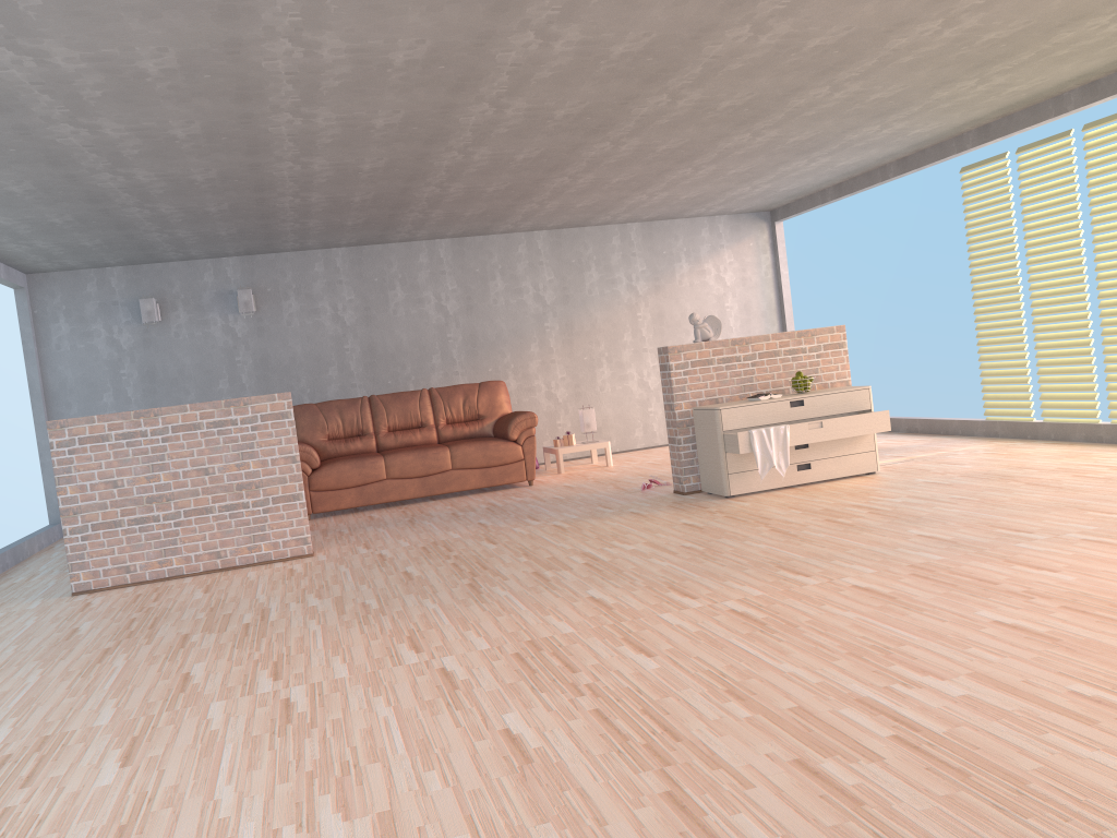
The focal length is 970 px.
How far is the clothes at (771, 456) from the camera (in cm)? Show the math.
Edges: (761, 428), (761, 481)
Physical span ≈ 34.4 cm
Apparent span = 481 - 428 = 53 px
Distance = focal length · physical span / apparent span = 970 · 34.4 / 53 = 629.6 cm
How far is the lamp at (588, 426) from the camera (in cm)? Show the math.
Edges: (586, 406), (590, 442)
Physical span ≈ 35.1 cm
Apparent span = √((590 - 586)² + (442 - 406)²) = 36 px
Distance = focal length · physical span / apparent span = 970 · 35.1 / 36 = 945.8 cm
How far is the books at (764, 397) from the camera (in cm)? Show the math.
Edges: (748, 399), (782, 395)
Physical span ≈ 23.1 cm
Apparent span = √((782 - 748)² + (399 - 395)²) = 34 px
Distance = focal length · physical span / apparent span = 970 · 23.1 / 34 = 659.0 cm
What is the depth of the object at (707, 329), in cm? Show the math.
Edges: (689, 322), (721, 322)
Physical span ≈ 22.9 cm
Apparent span = 721 - 689 = 32 px
Distance = focal length · physical span / apparent span = 970 · 22.9 / 32 = 694.2 cm
